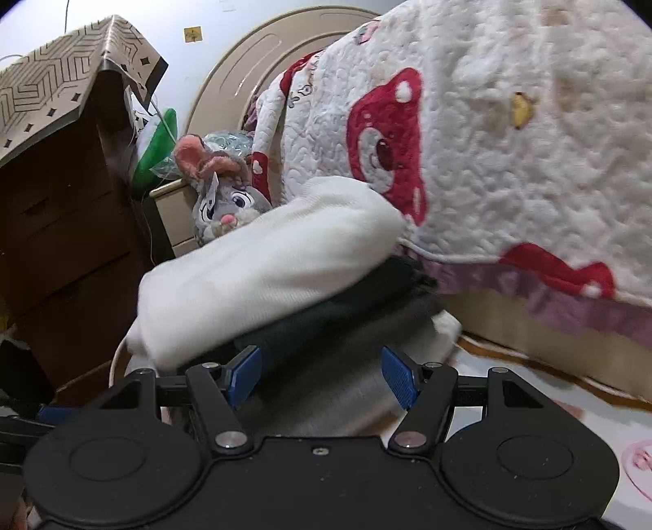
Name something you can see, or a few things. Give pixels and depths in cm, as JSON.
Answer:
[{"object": "quilt", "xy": [509, 163], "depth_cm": 28.5}, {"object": "white garment", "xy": [261, 273], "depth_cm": 26.0}, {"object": "dark wooden cabinet", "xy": [61, 245], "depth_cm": 42.9}, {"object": "curved headboard", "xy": [261, 53], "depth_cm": 95.6}, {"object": "rabbit", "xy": [228, 200], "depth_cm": 68.0}]

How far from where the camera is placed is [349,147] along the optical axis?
1.721ft

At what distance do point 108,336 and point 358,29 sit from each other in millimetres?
805

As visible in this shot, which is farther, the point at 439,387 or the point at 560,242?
the point at 560,242

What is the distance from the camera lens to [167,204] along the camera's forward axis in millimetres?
739

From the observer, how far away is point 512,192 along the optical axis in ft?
0.974

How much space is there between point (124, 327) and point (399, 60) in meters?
0.721

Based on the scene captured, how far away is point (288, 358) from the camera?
26.3cm

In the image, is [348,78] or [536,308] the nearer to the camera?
[536,308]

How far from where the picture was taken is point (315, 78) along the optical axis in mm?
553

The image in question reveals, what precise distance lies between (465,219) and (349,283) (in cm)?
20.1

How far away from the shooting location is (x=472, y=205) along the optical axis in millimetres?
353

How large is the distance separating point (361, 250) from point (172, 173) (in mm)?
676

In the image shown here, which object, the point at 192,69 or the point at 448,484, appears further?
the point at 192,69

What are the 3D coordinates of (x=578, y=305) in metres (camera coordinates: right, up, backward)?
(0.288, -0.026, -0.247)

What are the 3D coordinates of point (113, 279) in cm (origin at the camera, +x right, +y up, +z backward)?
(-42.4, 0.6, -51.9)

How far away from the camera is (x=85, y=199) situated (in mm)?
439

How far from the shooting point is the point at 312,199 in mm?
344
